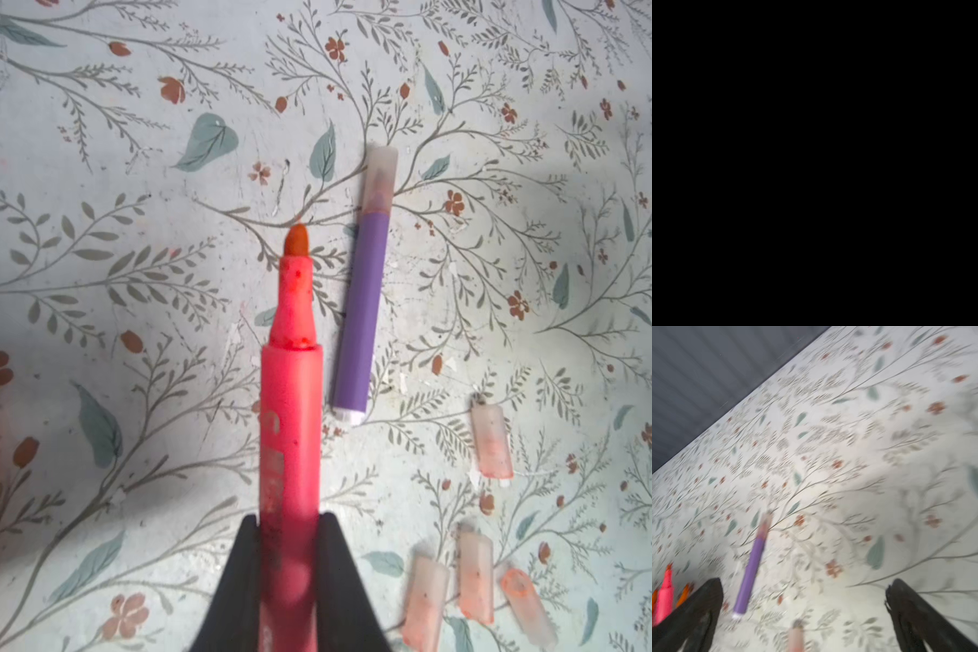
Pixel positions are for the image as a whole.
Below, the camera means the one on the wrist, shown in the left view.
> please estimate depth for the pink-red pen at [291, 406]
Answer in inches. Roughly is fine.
3 inches
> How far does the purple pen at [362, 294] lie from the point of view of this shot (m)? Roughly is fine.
0.18 meters
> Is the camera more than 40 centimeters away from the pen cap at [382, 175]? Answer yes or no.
No
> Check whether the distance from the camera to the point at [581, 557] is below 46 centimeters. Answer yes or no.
Yes
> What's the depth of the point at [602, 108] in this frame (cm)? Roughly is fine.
33 centimeters
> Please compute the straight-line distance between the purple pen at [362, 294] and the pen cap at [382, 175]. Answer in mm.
60 millimeters
